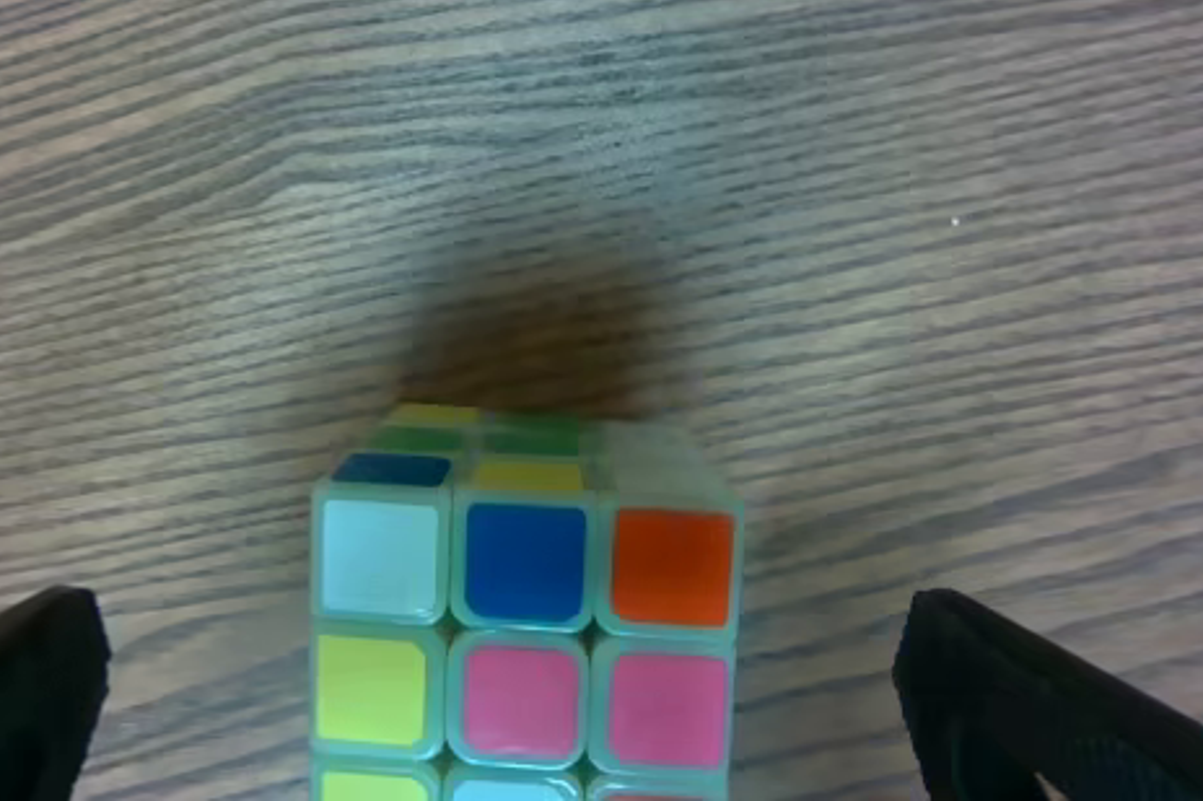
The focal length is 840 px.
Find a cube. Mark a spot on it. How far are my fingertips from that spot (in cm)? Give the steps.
Where the fingertips would meet: pixel (485, 640), depth ≈ 9.5 cm
Cube: pixel (377, 662), depth ≈ 11.1 cm
Forward = object depth - fingertip depth = 11.1 - 9.5 = 1.6 cm
Right of the fingertips ≈ -1.4 cm
Down from the fingertips ≈ 0.9 cm
Distance = sqrt(forward^2 + right^2 + down^2) = sqrt(1.6^2 + (-1.4)^2 + 0.9^2) = 2.3 cm
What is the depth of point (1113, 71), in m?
0.151
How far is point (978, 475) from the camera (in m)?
0.158
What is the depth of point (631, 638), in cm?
10.8
